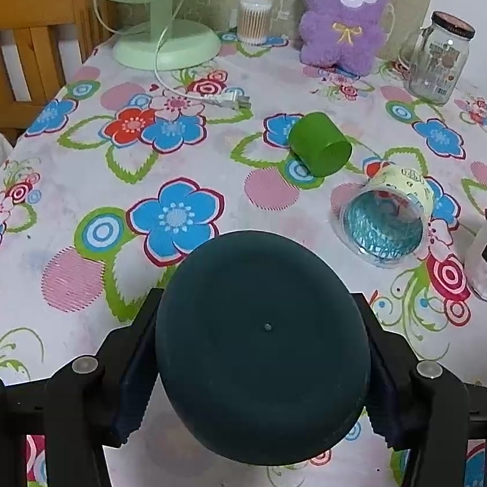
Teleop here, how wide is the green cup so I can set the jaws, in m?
Roughly 0.065 m.
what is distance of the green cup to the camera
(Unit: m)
Roughly 0.338 m.
